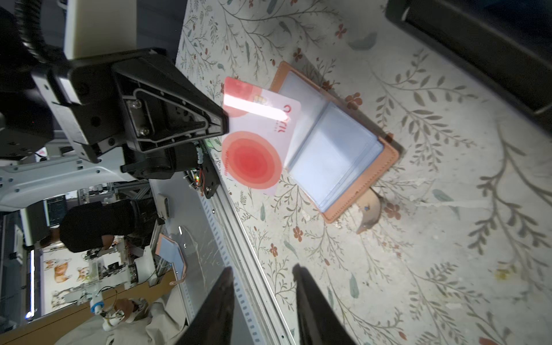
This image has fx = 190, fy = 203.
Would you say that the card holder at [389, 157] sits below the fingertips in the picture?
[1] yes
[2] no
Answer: [2]
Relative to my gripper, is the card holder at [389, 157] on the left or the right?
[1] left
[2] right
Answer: [2]
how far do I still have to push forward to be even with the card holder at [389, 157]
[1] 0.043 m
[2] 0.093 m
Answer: [2]
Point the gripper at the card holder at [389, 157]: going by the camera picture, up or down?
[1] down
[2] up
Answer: [2]
